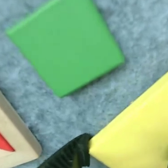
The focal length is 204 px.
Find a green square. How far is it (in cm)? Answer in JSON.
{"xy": [65, 42], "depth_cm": 8.2}
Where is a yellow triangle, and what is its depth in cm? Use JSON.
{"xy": [144, 140], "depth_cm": 10.7}
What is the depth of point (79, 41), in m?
0.082
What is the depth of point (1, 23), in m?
0.086
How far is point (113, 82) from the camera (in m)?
0.103
